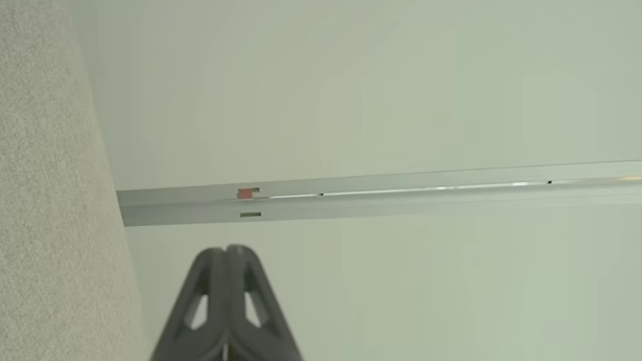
For this image, determine the depth of pixel (509,94). About 79 cm
Range to pixel (553,283)? About 92 cm
Report the depth difference of pixel (339,76) with respect to pixel (54,173). About 44 cm
distance camera pixel (218,184) About 81 cm
From this vantage point, how far off is pixel (497,20)? About 74 cm
What is the true 3D distance from pixel (339,76) to pixel (509,94)? About 24 cm
